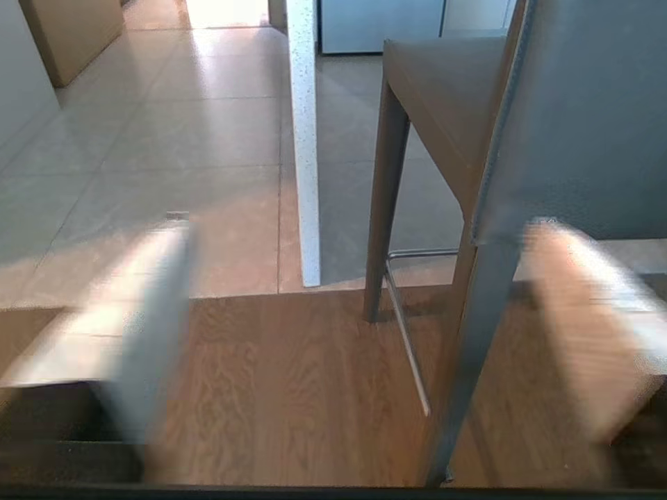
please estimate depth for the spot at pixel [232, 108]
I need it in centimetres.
182.9 centimetres
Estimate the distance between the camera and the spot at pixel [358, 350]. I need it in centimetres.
91.7 centimetres
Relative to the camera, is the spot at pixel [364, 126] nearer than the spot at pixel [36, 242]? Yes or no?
No
